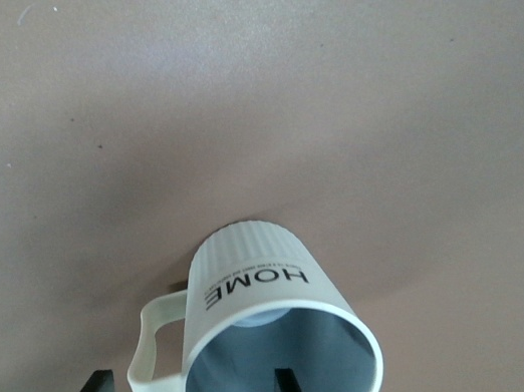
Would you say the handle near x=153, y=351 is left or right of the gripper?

Going by the photo, left.

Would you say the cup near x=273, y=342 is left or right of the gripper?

Going by the photo, right.

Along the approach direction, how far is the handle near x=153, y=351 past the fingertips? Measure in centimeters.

The handle near x=153, y=351 is 4.6 centimeters ahead.

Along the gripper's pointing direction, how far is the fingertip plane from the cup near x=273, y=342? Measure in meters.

Roughly 0.067 meters ahead of the tips.

